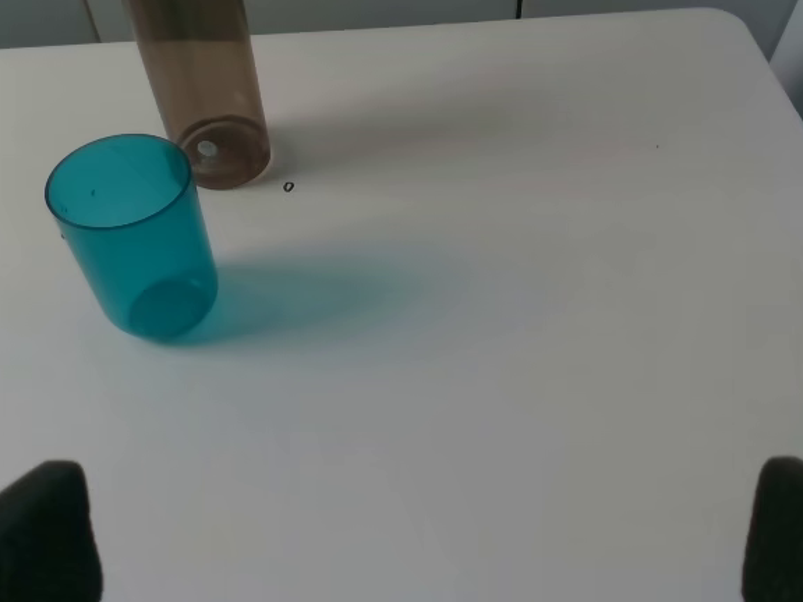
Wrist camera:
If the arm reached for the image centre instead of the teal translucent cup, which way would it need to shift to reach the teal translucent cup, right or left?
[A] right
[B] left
B
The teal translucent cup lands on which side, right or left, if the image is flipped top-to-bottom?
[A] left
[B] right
A
